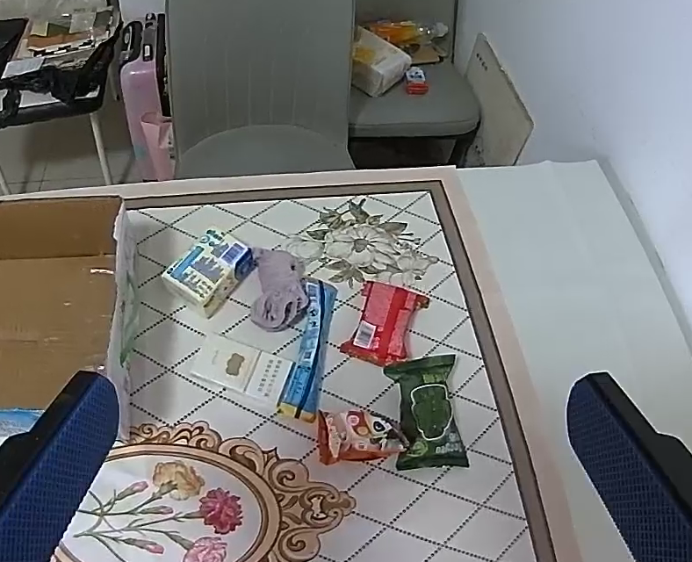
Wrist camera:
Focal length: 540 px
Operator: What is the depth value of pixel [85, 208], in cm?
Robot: 57.6 centimeters or so.
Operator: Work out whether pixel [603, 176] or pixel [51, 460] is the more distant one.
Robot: I think pixel [603, 176].
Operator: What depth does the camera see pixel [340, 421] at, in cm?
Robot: 55.1 centimeters from the camera.
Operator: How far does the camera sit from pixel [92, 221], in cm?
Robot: Around 59.7 centimeters.
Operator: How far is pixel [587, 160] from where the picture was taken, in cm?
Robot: Roughly 87.1 centimeters.
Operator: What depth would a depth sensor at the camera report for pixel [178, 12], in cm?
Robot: Maybe 94.3 centimeters.
